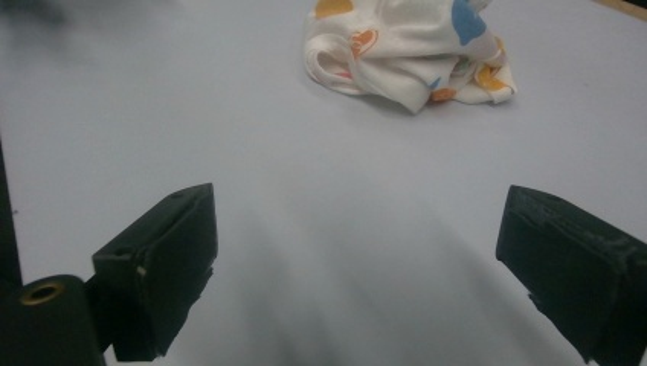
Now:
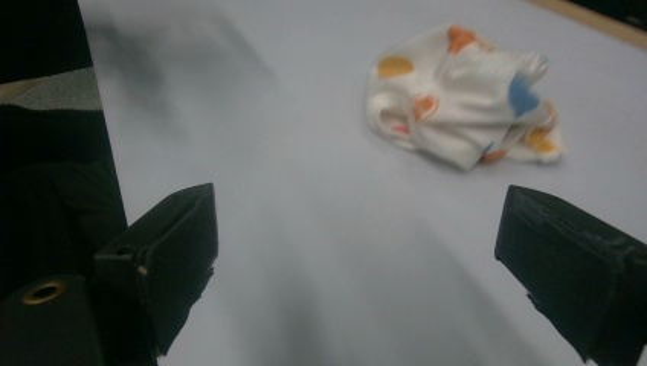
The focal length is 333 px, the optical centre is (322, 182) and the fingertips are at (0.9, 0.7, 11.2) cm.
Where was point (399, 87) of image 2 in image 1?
[337, 26]
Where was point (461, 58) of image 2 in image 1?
out of view
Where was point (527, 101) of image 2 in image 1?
[472, 25]
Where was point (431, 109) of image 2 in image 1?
[370, 42]
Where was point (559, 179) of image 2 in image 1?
[512, 121]
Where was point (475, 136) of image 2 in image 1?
[420, 71]
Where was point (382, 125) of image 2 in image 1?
[321, 71]
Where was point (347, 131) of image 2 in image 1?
[284, 81]
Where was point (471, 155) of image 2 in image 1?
[419, 94]
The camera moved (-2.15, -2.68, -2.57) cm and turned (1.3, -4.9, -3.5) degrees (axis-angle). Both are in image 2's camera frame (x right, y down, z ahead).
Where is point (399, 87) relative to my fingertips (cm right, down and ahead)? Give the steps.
In image 1: (337, 26)
Lens distortion: small
Corrected for the turn = (337, 26) rotated by (-1.3, 4.9, 3.5) degrees = (375, 36)
Shift in y = 36 - 87 = -51 px
Pixels from centre = 36 - 182 = -146 px
Depth = (focal length * move down - pixels from centre * move ahead) / shift = (333 * (-2.68) - (-146) * (-2.57)) / (-51) = (-892.44 - 375.22) / (-51) = -1267.66 / (-51) = 24.9 cm
Right of the camera = (x - centre x) * depth / focal length = (399 - 322) * 24.9 / 333 = 5.8 cm
Down from the camera = (y - centre y) * depth / focal length = (87 - 182) * 24.9 / 333 = -7.1 cm
Offset = (right, down, depth) - fingertips = (5.8, -7.1, 24.9) - (0.9, 0.7, 11.2) = (4.9, -7.8, 13.7) cm
Would the fingertips close on that exact spot? no
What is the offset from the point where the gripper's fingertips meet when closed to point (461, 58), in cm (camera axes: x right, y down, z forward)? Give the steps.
In image 1: out of view, so can't triangulate
Depth: about 21.9 cm
Right of the camera = (x - centre x) * depth / focal length = (461 - 322) * 21.9 / 333 = 9.1 cm
Down from the camera = (y - centre y) * depth / focal length = (58 - 182) * 21.9 / 333 = -8.2 cm
Offset = (right, down, depth) - fingertips = (9.1, -8.2, 21.9) - (0.9, 0.7, 11.2) = (8.2, -8.9, 10.7) cm
Would the fingertips close on that exact spot? no
